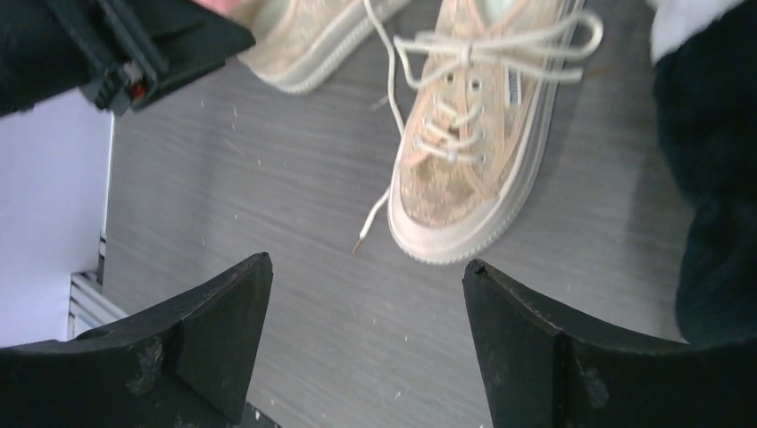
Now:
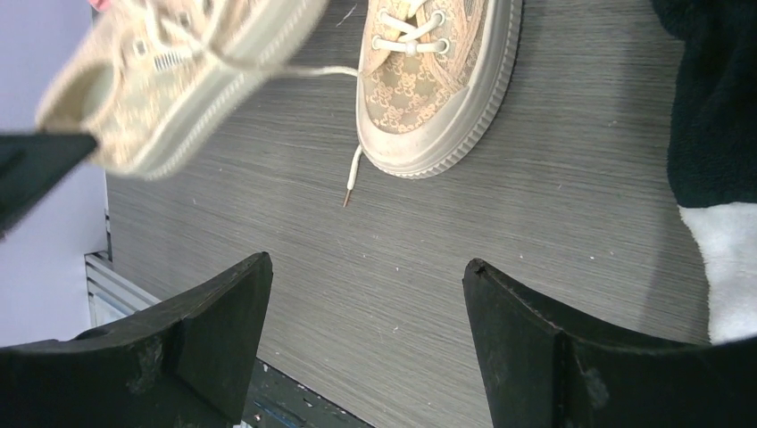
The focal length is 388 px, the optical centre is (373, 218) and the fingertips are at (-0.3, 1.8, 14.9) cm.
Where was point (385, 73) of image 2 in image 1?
[421, 169]
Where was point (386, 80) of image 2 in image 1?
[421, 175]
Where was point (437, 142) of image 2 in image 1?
[466, 239]
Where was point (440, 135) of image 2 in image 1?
[469, 234]
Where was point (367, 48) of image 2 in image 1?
[407, 144]
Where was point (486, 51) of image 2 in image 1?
[518, 168]
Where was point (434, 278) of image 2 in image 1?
[442, 353]
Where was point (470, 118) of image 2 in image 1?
[496, 222]
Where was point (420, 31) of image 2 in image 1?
[461, 142]
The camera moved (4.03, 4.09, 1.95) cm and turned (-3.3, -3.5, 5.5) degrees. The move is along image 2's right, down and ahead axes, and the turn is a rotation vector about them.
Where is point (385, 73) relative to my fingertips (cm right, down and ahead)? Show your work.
Match in image 1: (421, 169)
Lens distortion: small
Without the rotation = (421, 169) rotated by (3.3, 3.5, -5.5) degrees = (440, 140)
Disparity in y = 140 - 73 = 67 px
Pixels from centre = 140 - 218 = -78 px
Depth = (focal length * move down - pixels from centre * move ahead) / disparity = (388 * 4.09 - (-78) * 1.95) / 67 = (1586.92 - (-152.1)) / 67 = 1739.02 / 67 = 26.0 cm
Right of the camera = (x - centre x) * depth / focal length = (385 - 373) * 26.0 / 388 = 0.8 cm
Down from the camera = (y - centre y) * depth / focal length = (73 - 218) * 26.0 / 388 = -9.7 cm
From the fingertips = (right, down, depth) - fingertips = (0.8, -9.7, 26.0) - (-0.3, 1.8, 14.9) = (1.1, -11.5, 11.1) cm
Between the fingers? no
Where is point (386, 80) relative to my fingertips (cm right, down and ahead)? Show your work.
Match in image 1: (421, 175)
Lens distortion: small
Without the rotation = (421, 175) rotated by (3.3, 3.5, -5.5) degrees = (440, 146)
Disparity in y = 146 - 80 = 66 px
Pixels from centre = 146 - 218 = -72 px
Depth = (focal length * move down - pixels from centre * move ahead) / disparity = (388 * 4.09 - (-72) * 1.95) / 66 = (1586.92 - (-140.4)) / 66 = 1727.32 / 66 = 26.2 cm
Right of the camera = (x - centre x) * depth / focal length = (386 - 373) * 26.2 / 388 = 0.9 cm
Down from the camera = (y - centre y) * depth / focal length = (80 - 218) * 26.2 / 388 = -9.3 cm
From the fingertips = (right, down, depth) - fingertips = (0.9, -9.3, 26.2) - (-0.3, 1.8, 14.9) = (1.2, -11.1, 11.3) cm
Between the fingers? no
